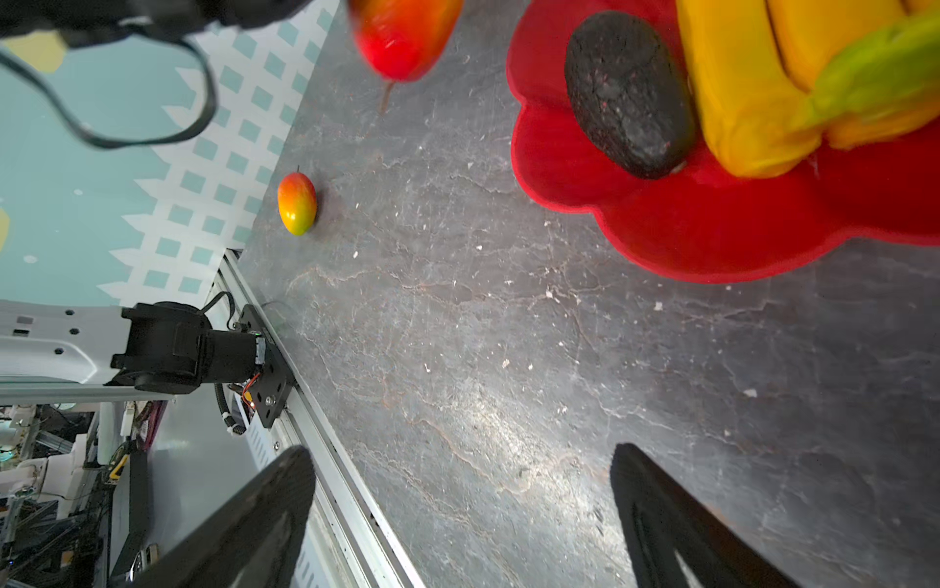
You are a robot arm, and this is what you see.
**To get my fingers lined up with the red-and-yellow mango near x=407, y=36, which way and how far do I move sideways in millimeters?**
left: 21

**The dark avocado near x=628, y=94, left or right of the fingertips, and how much in millimeters?**
right: 87

**distance gripper fingertips→the red scalloped fruit bowl near x=687, y=239 in millimeters? Leave out the unit.**
138

**Is the dark avocado near x=628, y=94 higher or lower than the gripper's aim point in the wrist camera, and by what distance in millimeters?**
up: 92

**Distance from the jaw tips to the dark avocado near x=628, y=94 along the approach axis in millimeters? Leave out the unit.**
128

**Give the depth of the red-and-yellow mango near x=407, y=36 relative to the camera. Use millimeters. Leave out the unit.**
134

